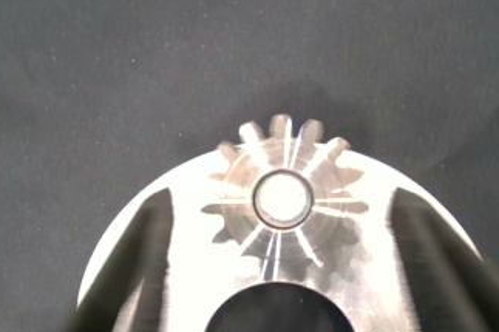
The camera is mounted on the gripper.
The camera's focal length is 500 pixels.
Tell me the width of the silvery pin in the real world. I'd put it at 1.4 centimeters.
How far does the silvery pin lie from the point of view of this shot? Close to 11.8 centimeters.
